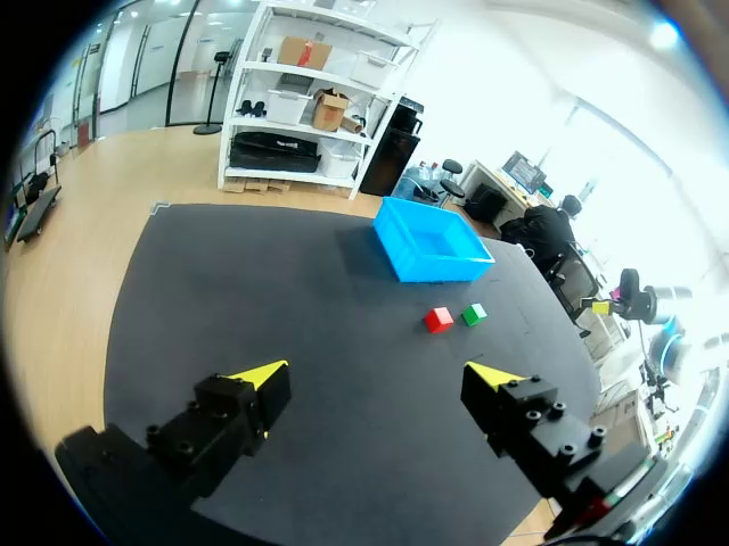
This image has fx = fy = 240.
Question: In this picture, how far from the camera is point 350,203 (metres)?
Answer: I'd say 1.95 m.

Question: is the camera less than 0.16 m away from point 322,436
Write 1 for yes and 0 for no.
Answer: 0

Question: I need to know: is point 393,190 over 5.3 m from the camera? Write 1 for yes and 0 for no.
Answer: 0

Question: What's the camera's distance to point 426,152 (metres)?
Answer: Around 2.26 m.

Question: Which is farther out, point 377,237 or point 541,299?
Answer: Point 541,299, I'd say.

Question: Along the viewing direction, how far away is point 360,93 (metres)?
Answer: It's about 1.63 m away.

